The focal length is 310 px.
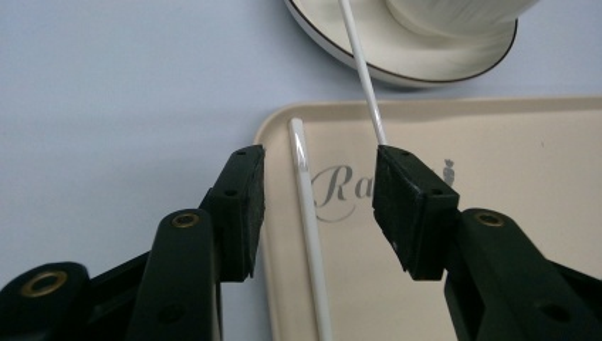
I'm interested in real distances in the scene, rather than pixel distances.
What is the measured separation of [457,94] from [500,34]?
5.1 cm

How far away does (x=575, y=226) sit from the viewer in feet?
0.676

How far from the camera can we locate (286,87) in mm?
196

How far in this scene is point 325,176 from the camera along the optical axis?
0.580 ft

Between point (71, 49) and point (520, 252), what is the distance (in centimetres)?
22.0

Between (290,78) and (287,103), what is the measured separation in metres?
0.018

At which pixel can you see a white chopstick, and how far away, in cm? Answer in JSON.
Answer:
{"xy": [308, 206], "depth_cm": 16.6}

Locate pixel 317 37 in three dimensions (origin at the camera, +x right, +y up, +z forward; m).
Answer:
(0.010, 0.079, 0.182)

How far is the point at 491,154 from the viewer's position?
21.0 cm

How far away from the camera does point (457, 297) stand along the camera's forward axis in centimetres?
7.3

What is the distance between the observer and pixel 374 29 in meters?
0.221

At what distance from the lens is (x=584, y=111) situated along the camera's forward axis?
0.802ft

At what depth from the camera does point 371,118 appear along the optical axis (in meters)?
0.195

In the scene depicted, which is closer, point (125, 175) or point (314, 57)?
point (125, 175)

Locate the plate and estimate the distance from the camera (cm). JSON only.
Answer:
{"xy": [428, 67], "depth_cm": 21.6}

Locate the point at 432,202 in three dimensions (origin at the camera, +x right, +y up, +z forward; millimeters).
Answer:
(33, -8, 77)

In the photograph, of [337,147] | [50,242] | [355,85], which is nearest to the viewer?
[50,242]

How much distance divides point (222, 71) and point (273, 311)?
0.455ft

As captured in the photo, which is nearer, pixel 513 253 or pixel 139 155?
pixel 513 253
